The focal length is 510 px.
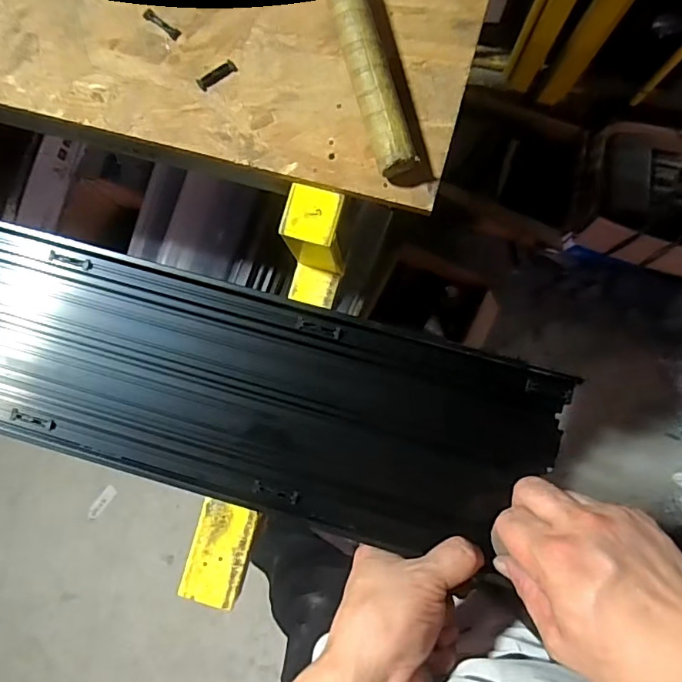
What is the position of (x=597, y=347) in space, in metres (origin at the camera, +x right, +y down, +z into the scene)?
(0.648, 0.017, 1.311)

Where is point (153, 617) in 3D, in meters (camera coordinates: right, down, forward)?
(-0.468, 0.691, 1.255)

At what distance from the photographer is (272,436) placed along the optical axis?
0.37m

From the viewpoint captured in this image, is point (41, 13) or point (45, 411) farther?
point (41, 13)

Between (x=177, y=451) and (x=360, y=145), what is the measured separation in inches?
10.63

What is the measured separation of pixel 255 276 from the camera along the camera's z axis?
2.659 ft

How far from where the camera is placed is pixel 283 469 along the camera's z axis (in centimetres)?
36.6

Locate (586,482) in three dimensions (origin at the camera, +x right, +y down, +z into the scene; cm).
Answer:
(60.9, 35.1, 127.7)

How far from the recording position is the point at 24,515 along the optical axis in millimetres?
1319

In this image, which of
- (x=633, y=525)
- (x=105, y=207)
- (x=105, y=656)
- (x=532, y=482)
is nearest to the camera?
(x=633, y=525)

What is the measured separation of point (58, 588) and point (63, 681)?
0.24 m

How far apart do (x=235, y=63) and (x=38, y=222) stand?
2.196ft

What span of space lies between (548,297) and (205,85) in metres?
1.12

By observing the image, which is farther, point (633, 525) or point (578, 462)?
point (578, 462)

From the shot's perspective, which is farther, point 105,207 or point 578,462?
point 578,462

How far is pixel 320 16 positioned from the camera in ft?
1.33

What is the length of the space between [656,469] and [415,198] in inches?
48.56

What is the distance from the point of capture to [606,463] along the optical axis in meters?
1.29

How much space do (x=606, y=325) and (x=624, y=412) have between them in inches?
8.81

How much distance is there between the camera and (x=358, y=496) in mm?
371

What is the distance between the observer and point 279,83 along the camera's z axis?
0.41 metres

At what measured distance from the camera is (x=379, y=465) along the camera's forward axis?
0.38 metres

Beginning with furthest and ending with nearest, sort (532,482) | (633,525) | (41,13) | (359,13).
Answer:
(41,13) → (359,13) → (532,482) → (633,525)
